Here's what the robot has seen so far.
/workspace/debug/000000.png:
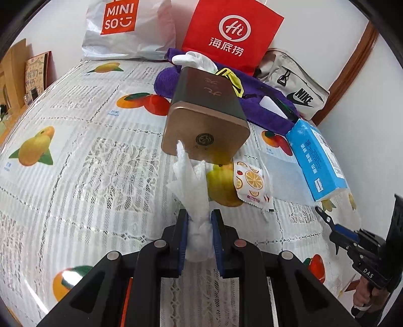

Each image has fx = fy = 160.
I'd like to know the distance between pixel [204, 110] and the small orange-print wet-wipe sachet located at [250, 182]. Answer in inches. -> 4.1 inches
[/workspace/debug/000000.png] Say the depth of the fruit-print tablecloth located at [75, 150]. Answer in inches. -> 5.0 inches
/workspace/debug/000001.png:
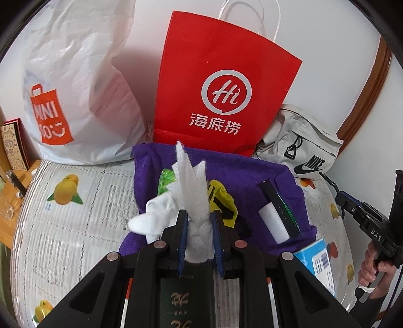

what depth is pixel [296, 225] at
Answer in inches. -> 9.4 inches
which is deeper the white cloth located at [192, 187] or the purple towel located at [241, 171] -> the purple towel
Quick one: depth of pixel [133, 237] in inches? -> 6.5 inches
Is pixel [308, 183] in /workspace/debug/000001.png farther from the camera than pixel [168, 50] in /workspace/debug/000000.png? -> yes
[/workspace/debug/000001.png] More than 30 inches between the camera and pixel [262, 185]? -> no
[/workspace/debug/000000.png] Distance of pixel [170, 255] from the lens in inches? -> 2.9 inches
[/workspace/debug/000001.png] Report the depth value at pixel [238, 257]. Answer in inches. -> 2.8 inches
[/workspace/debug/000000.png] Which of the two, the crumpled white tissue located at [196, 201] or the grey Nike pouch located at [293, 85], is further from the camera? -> the grey Nike pouch
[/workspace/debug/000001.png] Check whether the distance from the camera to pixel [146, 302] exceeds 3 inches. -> no
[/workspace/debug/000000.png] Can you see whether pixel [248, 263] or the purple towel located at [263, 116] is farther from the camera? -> the purple towel located at [263, 116]
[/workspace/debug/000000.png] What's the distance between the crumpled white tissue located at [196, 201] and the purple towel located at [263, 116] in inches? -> 8.9 inches
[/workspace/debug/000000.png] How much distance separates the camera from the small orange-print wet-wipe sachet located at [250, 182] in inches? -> 7.2 inches
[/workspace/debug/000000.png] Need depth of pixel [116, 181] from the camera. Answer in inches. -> 5.0 inches
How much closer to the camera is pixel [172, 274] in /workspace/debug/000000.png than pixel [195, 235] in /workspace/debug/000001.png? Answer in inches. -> 1.8 inches
